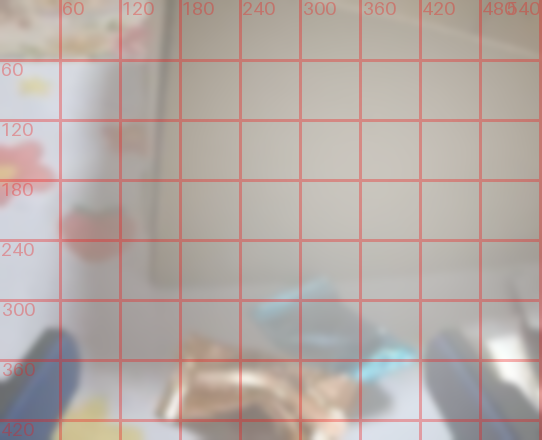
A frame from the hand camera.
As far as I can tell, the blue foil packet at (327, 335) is 16.8 centimeters from the camera.
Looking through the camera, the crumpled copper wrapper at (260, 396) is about 13.8 centimeters away.
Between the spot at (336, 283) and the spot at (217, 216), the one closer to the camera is the spot at (217, 216).
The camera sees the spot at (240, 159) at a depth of 13.9 centimeters.
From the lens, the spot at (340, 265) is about 19.5 centimeters away.
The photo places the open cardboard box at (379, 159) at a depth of 15.0 centimeters.
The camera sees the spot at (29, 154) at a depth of 22.0 centimeters.
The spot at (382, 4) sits 34.1 centimeters from the camera.
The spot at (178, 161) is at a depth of 13.5 centimeters.
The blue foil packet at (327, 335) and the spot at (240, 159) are 7.5 centimeters apart.
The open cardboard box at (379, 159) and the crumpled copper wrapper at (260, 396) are 8.6 centimeters apart.
